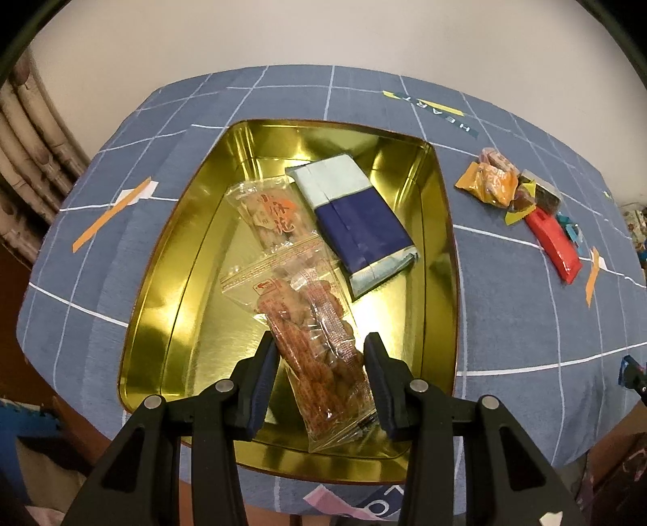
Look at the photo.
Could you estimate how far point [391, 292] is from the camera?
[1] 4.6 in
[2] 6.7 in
2
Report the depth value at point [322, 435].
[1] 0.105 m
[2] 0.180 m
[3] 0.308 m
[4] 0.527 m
1
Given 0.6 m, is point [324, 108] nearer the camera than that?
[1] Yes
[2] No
1
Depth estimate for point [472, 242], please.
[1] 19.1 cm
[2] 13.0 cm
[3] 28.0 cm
1
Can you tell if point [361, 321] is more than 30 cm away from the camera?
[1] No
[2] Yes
1
